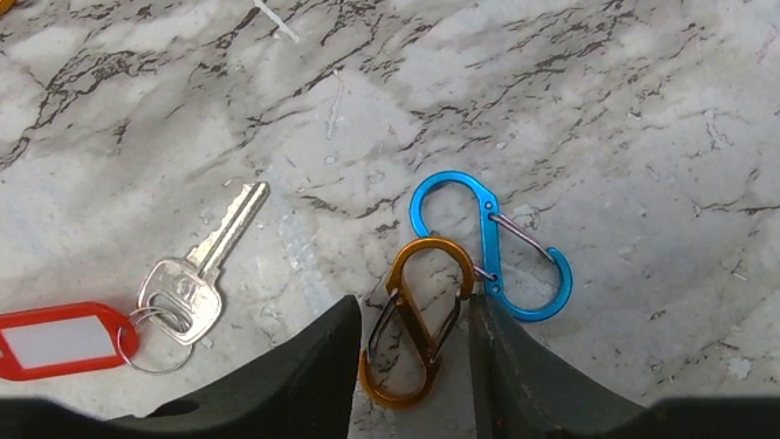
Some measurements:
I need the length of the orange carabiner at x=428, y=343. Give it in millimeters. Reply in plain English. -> The estimate for the length of the orange carabiner at x=428, y=343 is 51 mm.
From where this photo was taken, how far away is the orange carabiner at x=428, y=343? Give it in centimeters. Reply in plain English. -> Seen from the camera, the orange carabiner at x=428, y=343 lies at a depth of 15.3 cm.
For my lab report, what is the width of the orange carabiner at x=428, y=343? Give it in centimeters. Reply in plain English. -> From the image, the width of the orange carabiner at x=428, y=343 is estimated at 2.0 cm.
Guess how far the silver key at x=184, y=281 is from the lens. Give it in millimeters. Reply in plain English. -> From the viewpoint of this photo, the silver key at x=184, y=281 is 157 mm away.
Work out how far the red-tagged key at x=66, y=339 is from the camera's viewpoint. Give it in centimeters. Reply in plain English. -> The distance between the lens and the red-tagged key at x=66, y=339 is 15.4 cm.
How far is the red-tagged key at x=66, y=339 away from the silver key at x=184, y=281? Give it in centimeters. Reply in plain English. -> The vector from the red-tagged key at x=66, y=339 to the silver key at x=184, y=281 has a length of 3.7 cm.
